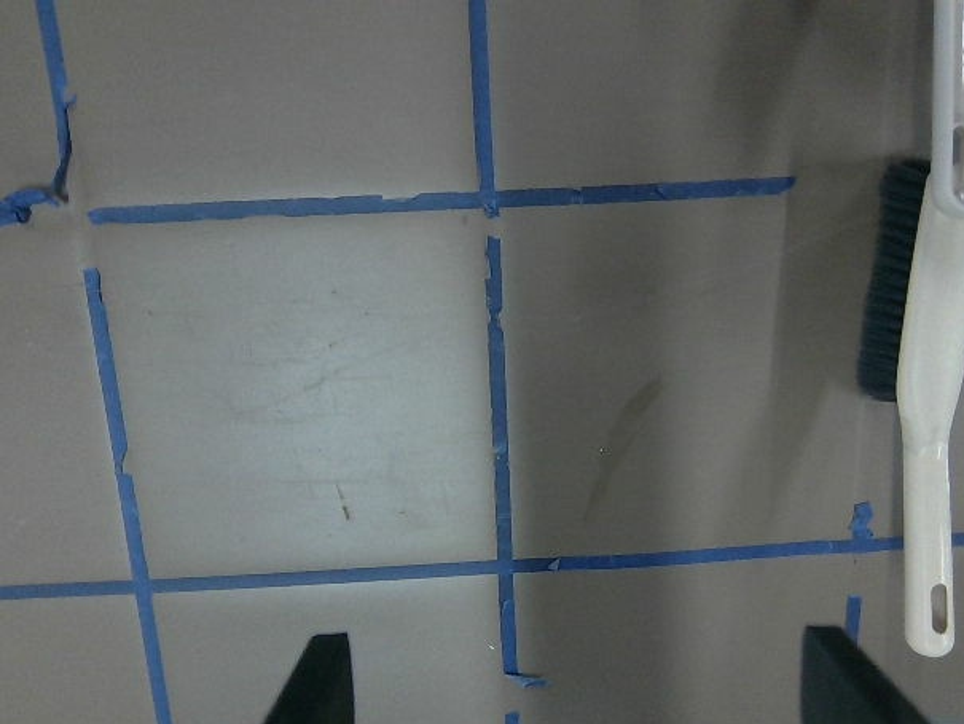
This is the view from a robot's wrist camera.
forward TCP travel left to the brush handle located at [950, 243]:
0.258 metres
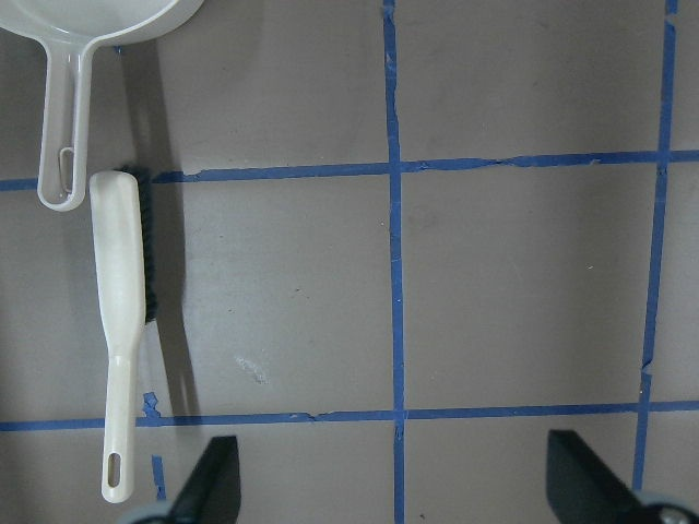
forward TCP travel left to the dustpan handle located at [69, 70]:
0.249 metres
